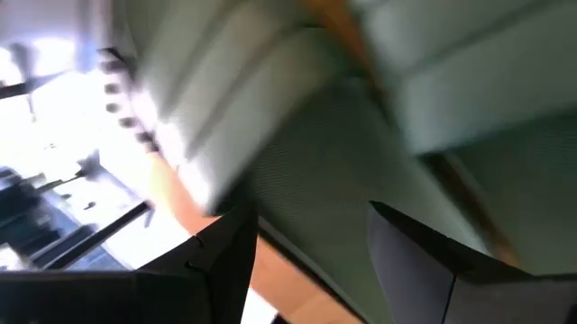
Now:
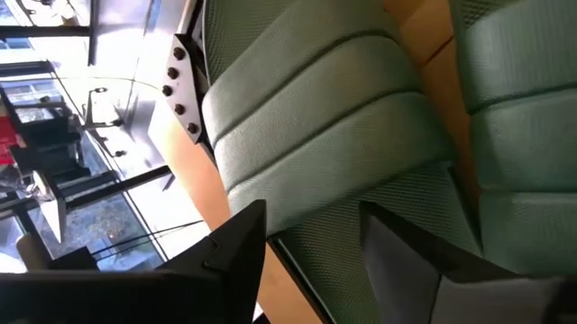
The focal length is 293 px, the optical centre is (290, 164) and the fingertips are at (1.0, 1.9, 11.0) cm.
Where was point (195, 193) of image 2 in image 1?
[176, 209]
